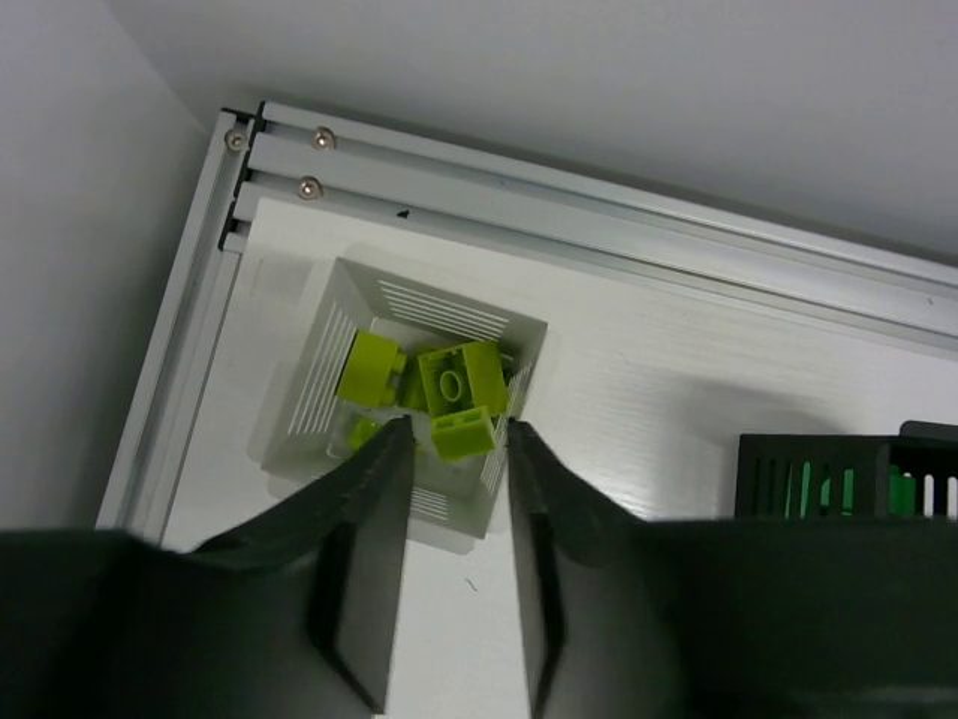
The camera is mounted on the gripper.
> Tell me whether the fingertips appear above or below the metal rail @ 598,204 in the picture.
below
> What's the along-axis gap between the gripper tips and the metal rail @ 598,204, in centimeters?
19.6 cm
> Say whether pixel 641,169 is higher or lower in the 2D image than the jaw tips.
higher
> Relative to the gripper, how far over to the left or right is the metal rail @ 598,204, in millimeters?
72 mm right
